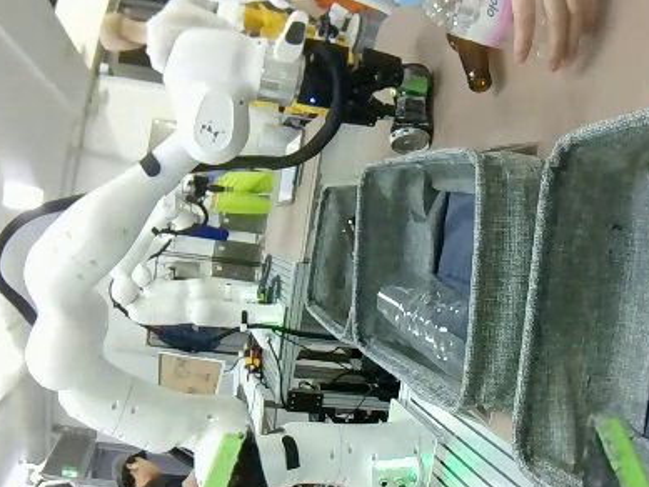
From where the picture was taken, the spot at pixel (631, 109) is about 42 cm away.
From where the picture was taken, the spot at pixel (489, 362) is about 46 cm away.
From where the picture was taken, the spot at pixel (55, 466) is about 504 cm away.
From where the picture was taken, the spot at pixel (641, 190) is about 37 cm away.
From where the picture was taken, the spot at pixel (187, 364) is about 358 cm away.
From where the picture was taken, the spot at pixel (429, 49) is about 88 cm away.
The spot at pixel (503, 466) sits 77 cm from the camera.
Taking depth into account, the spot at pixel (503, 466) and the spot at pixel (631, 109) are 54 cm apart.
